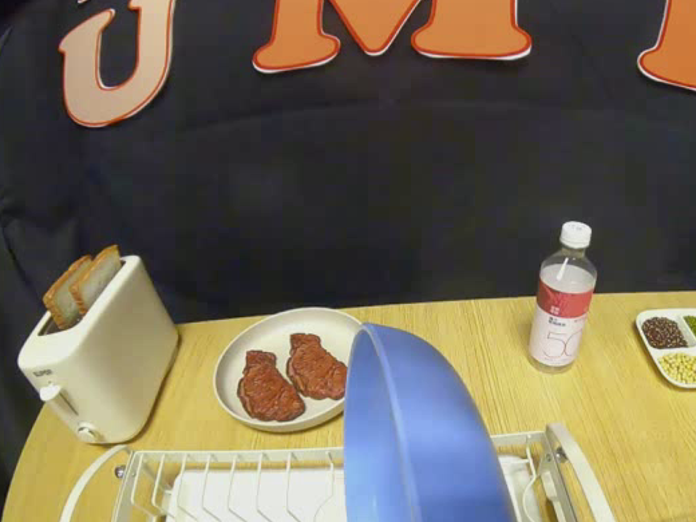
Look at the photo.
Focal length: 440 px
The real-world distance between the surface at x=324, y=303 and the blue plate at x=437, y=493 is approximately 0.643 m.
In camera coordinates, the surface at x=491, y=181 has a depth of 0.568 m.
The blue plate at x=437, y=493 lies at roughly 0.078 m from the camera.
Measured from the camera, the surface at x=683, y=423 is 0.318 m away.
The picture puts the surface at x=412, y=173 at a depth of 0.583 m.
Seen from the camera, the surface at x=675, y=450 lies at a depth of 0.293 m.
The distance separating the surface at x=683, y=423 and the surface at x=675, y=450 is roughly 0.043 m.
